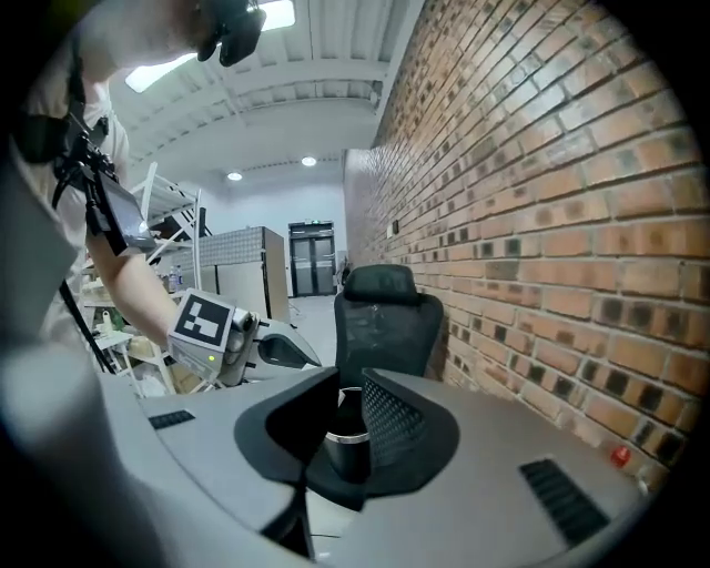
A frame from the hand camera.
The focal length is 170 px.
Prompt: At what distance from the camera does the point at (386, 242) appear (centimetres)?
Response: 126.2 cm.

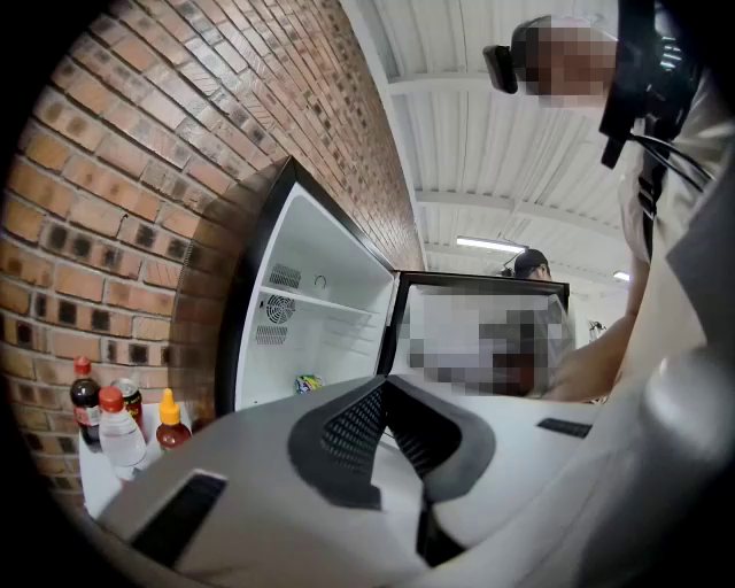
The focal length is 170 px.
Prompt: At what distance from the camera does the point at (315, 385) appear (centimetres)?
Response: 44.7 cm.

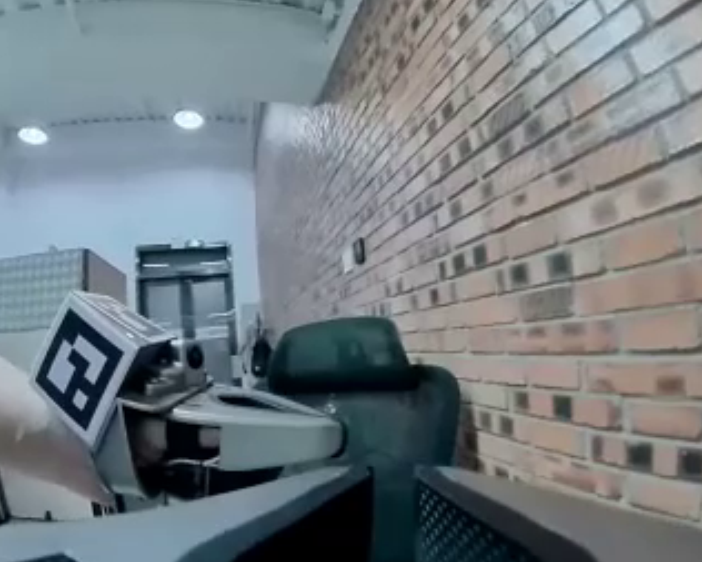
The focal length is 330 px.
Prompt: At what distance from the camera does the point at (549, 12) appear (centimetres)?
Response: 41.7 cm.

